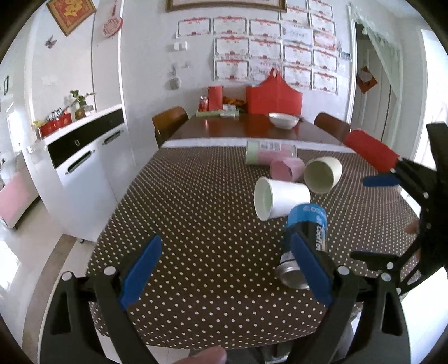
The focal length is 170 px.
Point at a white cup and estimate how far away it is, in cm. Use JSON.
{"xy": [274, 197], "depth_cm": 25.6}
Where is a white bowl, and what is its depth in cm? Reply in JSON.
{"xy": [282, 120], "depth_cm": 80.1}
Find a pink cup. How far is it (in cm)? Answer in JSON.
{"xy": [288, 170], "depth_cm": 35.4}
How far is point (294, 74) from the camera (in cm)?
111.0
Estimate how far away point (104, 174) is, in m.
1.09
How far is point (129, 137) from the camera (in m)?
1.42
